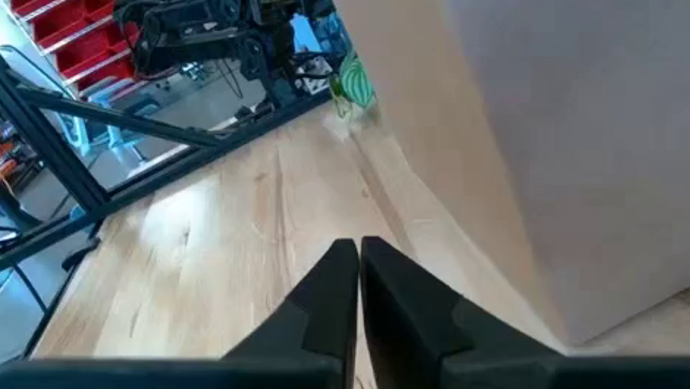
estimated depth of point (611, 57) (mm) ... 174
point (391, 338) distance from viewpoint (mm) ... 80
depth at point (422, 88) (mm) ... 254
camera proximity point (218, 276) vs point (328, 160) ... point (218, 276)
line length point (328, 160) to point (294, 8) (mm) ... 247
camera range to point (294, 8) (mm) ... 654
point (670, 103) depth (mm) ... 188
